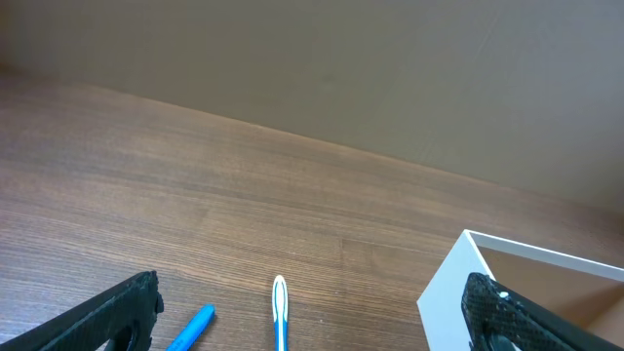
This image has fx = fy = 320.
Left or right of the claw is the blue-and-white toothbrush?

left

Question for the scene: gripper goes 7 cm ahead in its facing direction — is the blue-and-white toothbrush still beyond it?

Yep.

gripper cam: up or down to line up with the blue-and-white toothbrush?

down

